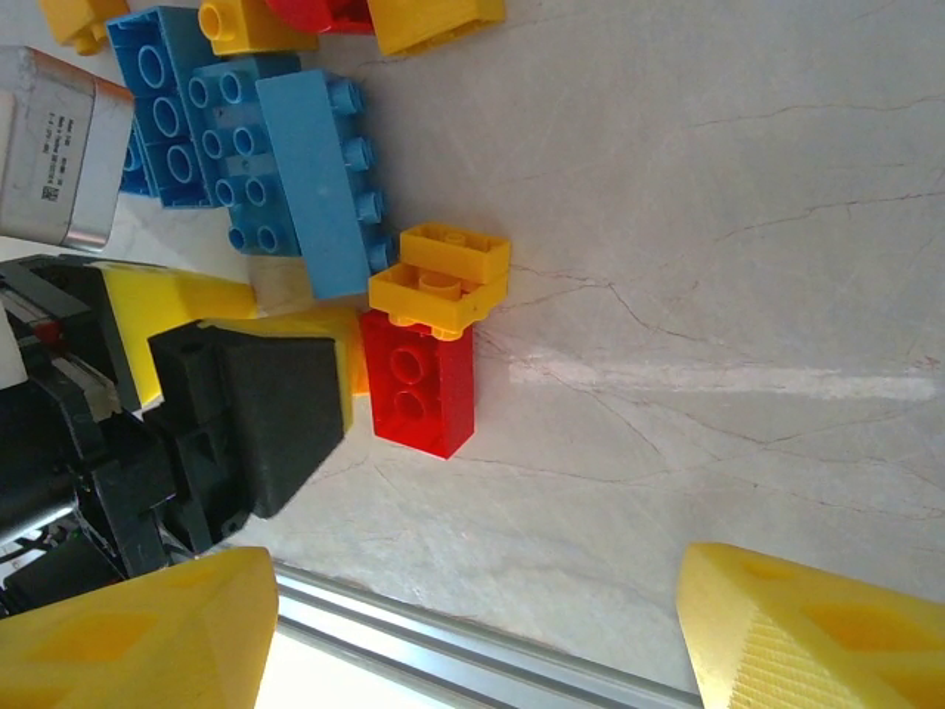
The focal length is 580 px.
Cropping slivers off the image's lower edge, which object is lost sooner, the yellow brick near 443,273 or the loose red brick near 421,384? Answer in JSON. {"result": "the loose red brick"}
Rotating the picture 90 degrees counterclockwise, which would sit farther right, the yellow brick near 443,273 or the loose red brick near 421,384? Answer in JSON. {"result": "the loose red brick"}
